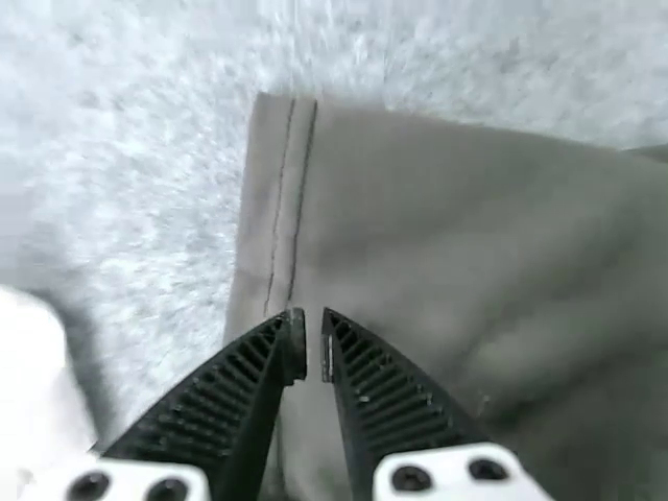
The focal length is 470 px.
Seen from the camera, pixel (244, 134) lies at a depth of 16 cm.
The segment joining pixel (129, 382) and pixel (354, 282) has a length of 9 cm.
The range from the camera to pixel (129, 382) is 16 cm.
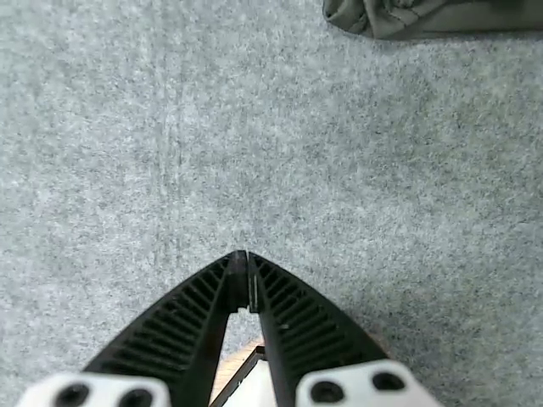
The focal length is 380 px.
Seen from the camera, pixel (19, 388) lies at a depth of 24 cm.
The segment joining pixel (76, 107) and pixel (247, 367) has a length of 17 cm.
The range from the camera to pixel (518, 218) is 20 cm.
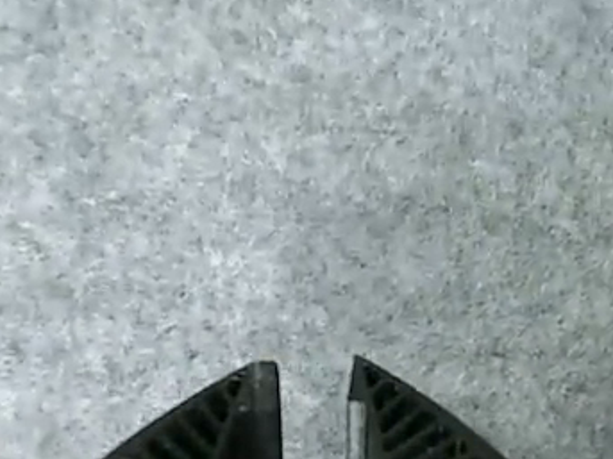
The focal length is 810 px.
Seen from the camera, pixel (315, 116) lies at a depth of 15 cm.
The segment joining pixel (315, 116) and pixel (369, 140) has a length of 1 cm.
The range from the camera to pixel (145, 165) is 15 cm.
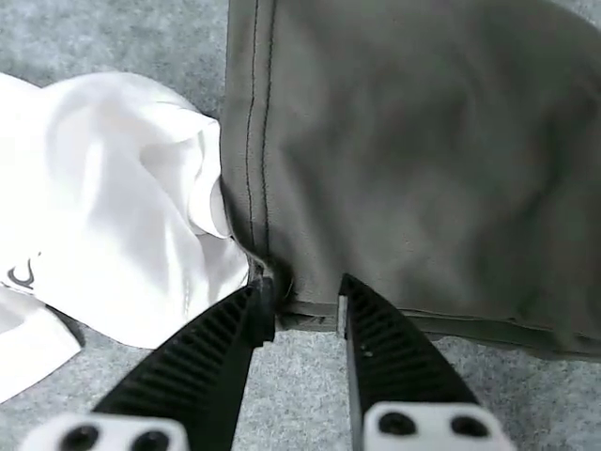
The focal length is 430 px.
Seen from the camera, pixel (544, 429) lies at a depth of 21 cm.
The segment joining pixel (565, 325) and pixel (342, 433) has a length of 12 cm.
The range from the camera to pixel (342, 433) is 22 cm.
